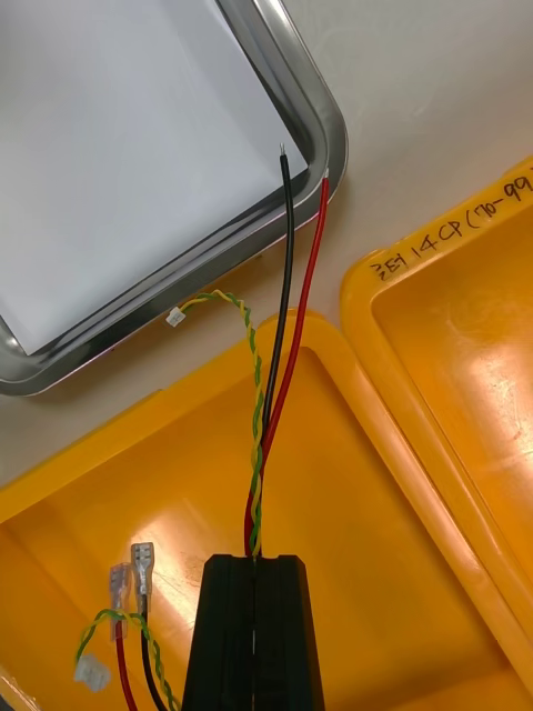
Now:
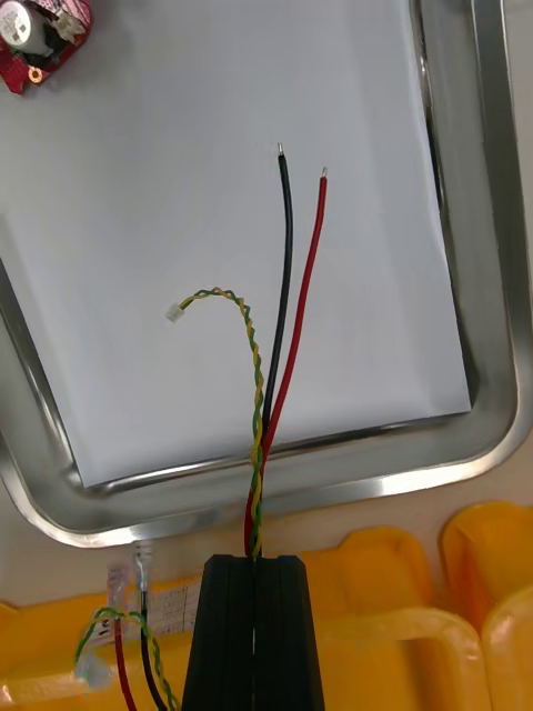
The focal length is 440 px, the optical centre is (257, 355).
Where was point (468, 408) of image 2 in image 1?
[305, 166]
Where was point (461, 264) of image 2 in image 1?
[248, 37]
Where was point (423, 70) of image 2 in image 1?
out of view
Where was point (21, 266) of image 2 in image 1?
out of view
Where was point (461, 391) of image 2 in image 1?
[296, 154]
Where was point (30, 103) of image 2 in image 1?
out of view
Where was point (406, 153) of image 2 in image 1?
out of view
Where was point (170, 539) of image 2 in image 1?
[115, 385]
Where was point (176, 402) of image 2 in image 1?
[73, 255]
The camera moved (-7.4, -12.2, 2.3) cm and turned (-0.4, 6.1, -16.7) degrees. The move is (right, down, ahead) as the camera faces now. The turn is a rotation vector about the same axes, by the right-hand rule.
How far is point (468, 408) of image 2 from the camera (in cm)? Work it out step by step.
In image 1: (305, 166)
Lens distortion: small
Corrected for the turn = (305, 166) rotated by (0.4, -6.1, 16.7) degrees = (311, 180)
Parallax in y = 180 − 408 = -228 px
Pixels from centre = 180 − 355 = -175 px
Depth = (focal length × move down − pixels from centre × move ahead) / parallax = (440 × (-12.2) − (-175) × 2.3) / (-228) = (-5368 − (-402.5)) / (-228) = -4965.5 / (-228) = 21.8 cm
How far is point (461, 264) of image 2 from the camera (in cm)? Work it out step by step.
In image 1: (248, 37)
Lens distortion: small
Corrected for the turn = (248, 37) rotated by (0.4, -6.1, 16.7) degrees = (294, 38)
Parallax in y = 38 − 264 = -226 px
Pixels from centre = 38 − 355 = -317 px
Depth = (focal length × move down − pixels from centre × move ahead) / parallax = (440 × (-12.2) − (-317) × 2.3) / (-226) = (-5368 − (-729.1)) / (-226) = -4638.9 / (-226) = 20.5 cm
